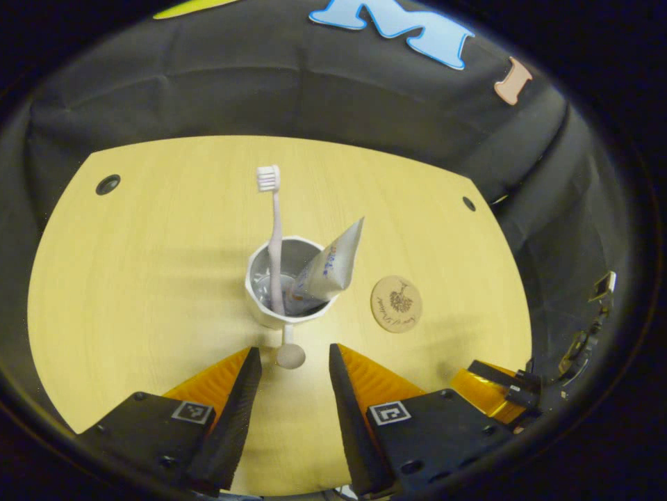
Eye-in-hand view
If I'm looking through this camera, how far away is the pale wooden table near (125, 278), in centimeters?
Estimated at 17.5 cm.

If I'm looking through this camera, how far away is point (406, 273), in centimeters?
Estimated at 32.4 cm.

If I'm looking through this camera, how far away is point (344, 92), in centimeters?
Estimated at 36.0 cm.

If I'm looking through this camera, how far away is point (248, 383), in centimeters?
Estimated at 9.3 cm.

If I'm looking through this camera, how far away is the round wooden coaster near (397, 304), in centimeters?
Estimated at 29.3 cm.

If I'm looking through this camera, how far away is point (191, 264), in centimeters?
Estimated at 22.0 cm.

